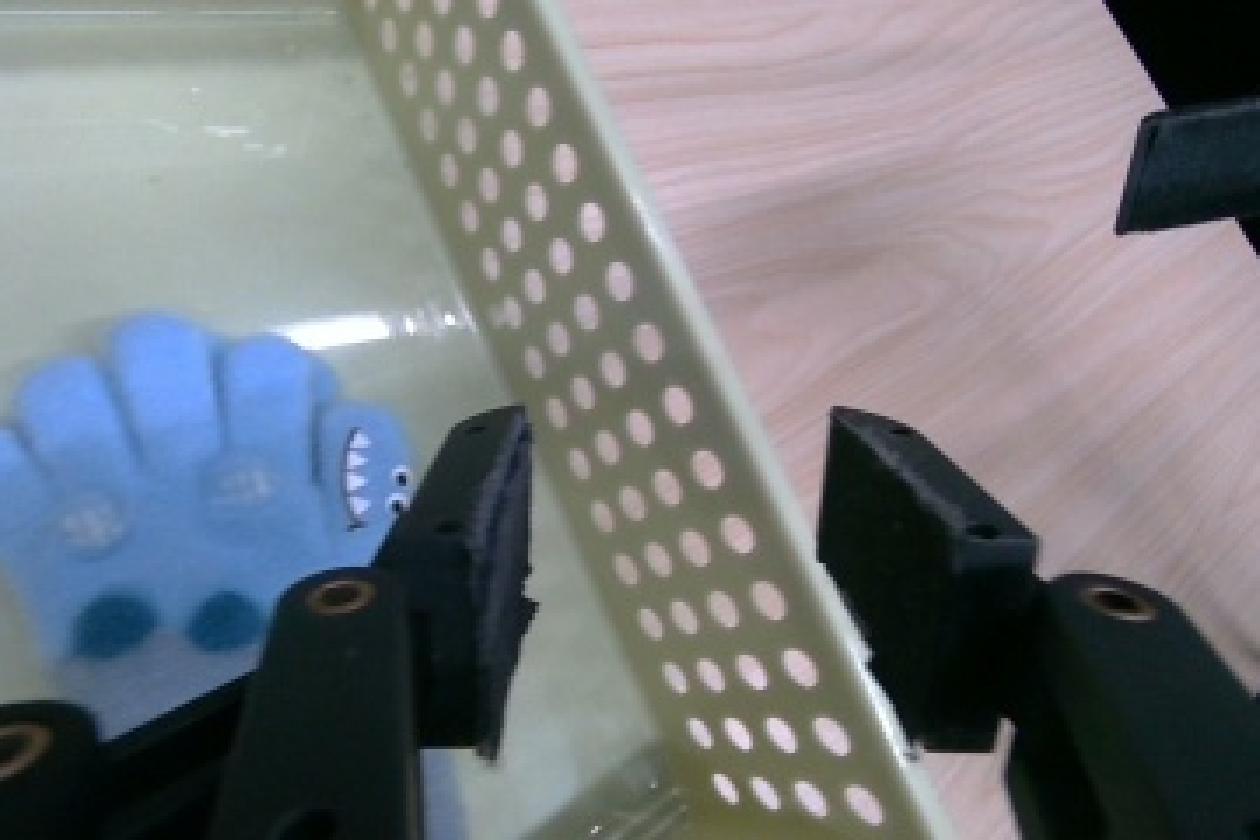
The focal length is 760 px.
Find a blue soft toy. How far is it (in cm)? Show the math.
Pixel: (187, 481)
Edges: (24, 603), (331, 376)
Size in pixels = sqrt((331 - 24)^2 + (603 - 376)^2) = 382 px
Physical size ≈ 7.9 cm
Depth = focal length * physical size / size in pixels = 760 * 7.9 / 382 = 15.7 cm
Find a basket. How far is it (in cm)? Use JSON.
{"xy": [327, 173], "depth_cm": 21.8}
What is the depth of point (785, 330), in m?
0.284
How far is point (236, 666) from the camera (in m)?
0.148
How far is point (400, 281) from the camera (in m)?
0.219
